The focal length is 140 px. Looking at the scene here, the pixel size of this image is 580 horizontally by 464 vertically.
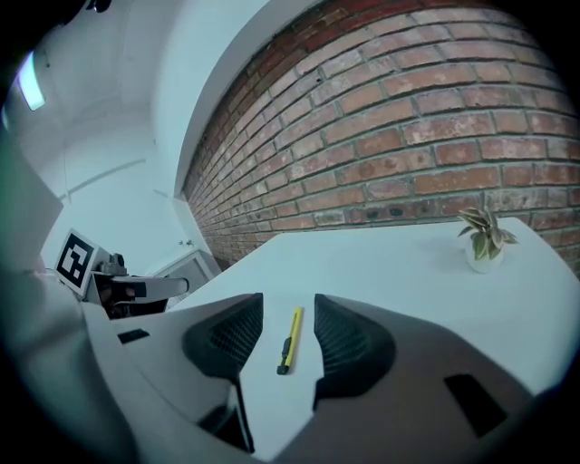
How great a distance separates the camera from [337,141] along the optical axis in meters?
0.310

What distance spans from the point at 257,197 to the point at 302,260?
394 millimetres

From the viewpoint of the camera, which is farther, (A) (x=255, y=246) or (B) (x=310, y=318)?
(A) (x=255, y=246)

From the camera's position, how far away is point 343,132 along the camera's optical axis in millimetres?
289

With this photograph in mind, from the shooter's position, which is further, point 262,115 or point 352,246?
point 262,115

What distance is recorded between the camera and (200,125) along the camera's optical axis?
0.538 m

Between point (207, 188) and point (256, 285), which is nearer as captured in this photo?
point (256, 285)

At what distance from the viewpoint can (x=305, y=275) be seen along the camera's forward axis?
0.273 metres

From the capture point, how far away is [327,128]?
307 millimetres

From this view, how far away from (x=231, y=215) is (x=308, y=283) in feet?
2.482

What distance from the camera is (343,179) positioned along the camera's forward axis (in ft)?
1.137

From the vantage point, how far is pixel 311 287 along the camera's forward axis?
233 millimetres

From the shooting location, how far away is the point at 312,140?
0.348 meters

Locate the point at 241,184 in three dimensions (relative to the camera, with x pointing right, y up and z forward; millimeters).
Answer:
(-246, 226, 637)

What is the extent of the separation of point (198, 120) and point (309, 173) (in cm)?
64.5

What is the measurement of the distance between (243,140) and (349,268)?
2.010 feet

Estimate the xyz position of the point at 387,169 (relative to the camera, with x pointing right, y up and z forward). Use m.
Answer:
(0.227, 0.144, 0.268)
